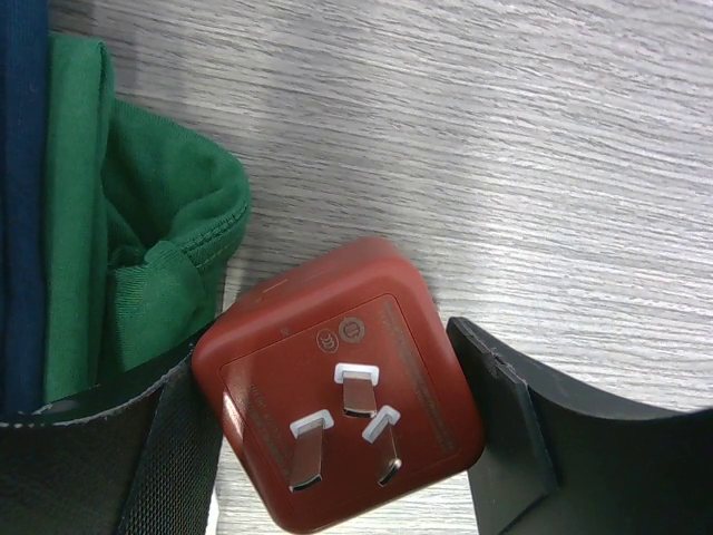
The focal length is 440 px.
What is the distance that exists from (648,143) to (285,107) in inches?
5.11

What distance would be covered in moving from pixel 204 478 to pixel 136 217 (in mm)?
77

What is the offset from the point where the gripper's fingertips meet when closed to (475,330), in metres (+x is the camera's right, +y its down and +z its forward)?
(0.039, 0.000, -0.018)

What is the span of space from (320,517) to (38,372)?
74 millimetres

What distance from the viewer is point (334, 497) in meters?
0.10

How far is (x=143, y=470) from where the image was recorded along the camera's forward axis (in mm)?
78

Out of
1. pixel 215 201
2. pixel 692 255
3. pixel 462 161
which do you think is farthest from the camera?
pixel 692 255

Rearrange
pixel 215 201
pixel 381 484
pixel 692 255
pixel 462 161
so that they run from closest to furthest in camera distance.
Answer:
pixel 381 484 → pixel 215 201 → pixel 462 161 → pixel 692 255

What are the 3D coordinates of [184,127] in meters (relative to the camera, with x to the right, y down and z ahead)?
(-0.052, -0.042, 0.129)

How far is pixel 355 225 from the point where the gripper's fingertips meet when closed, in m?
0.03

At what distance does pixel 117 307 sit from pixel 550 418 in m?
0.10

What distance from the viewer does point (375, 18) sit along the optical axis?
135 mm

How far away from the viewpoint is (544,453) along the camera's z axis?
0.08 metres

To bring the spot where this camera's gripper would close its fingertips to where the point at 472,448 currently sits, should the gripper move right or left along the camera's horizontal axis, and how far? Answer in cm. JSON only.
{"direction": "right", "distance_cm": 3.0}

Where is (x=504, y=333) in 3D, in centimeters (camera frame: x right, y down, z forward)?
(5.6, 2.5, 16.8)

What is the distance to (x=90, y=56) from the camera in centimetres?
10.2

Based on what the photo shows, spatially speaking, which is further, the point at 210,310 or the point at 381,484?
the point at 210,310

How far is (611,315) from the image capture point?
0.17m

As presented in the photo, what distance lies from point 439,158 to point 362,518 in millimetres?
147

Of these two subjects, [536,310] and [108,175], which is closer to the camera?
[108,175]

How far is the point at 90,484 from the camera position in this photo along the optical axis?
62 millimetres

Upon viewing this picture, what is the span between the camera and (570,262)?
164 mm

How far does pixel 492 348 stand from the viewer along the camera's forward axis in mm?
113

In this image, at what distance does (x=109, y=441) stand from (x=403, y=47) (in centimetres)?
13.2

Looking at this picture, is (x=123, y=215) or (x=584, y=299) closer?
(x=123, y=215)

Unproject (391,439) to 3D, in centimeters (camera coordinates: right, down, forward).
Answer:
(0.7, 3.7, 9.4)

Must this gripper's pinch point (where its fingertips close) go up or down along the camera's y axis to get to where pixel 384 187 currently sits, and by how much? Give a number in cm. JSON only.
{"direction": "up", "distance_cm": 4.6}
